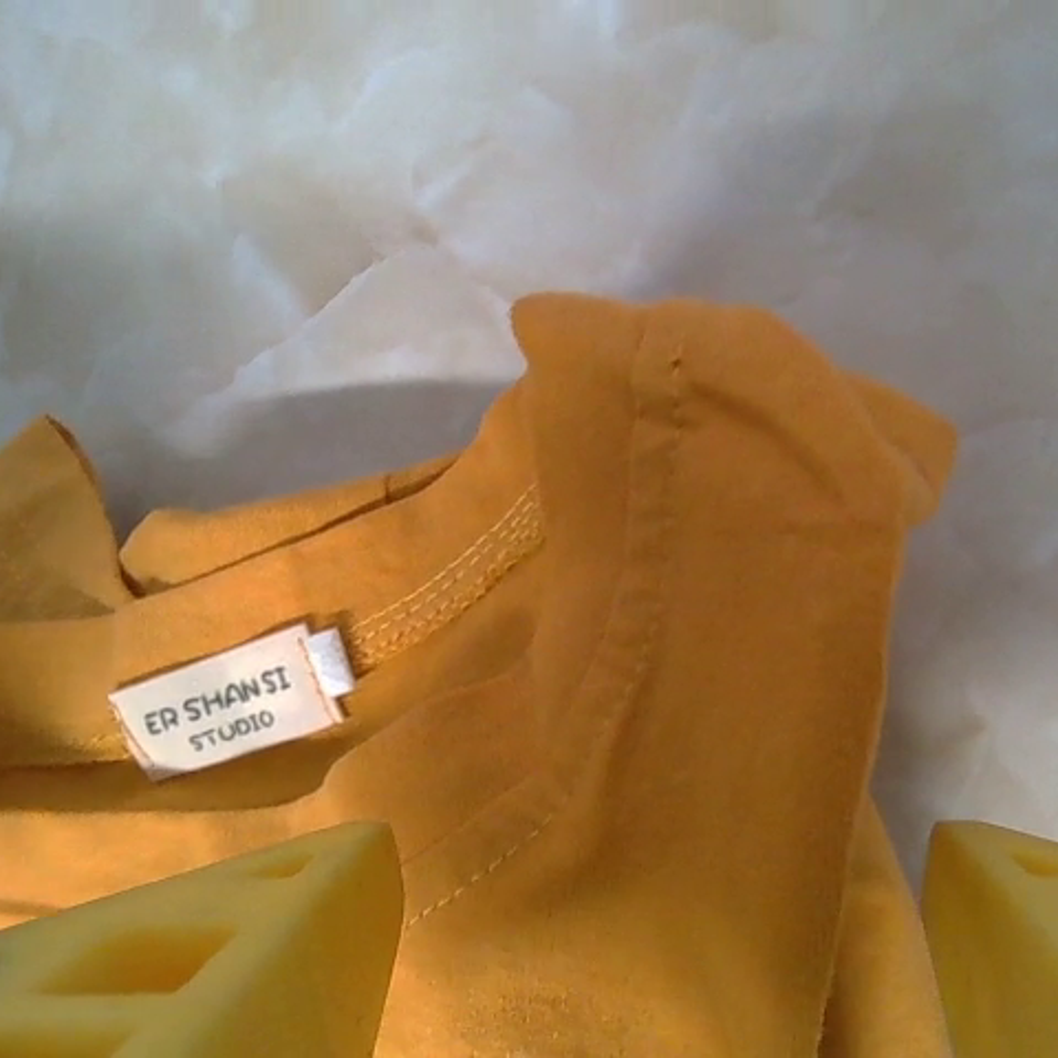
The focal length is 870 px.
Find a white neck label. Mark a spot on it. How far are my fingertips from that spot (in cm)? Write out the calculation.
Where the fingertips would meet: pixel (663, 865), depth ≈ 9.3 cm
White neck label: pixel (214, 702), depth ≈ 14.4 cm
Ahead = object depth - fingertip depth = 14.4 - 9.3 = 5.1 cm
Right of the fingertips ≈ -7.4 cm
Down from the fingertips ≈ -0.8 cm
Straight-line distance = √(ahead² + right² + down²) = √(5.1² + (-7.4)² + (-0.8)²) = 9.0 cm
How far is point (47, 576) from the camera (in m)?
0.16
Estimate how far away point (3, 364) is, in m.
0.20
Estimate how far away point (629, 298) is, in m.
0.15
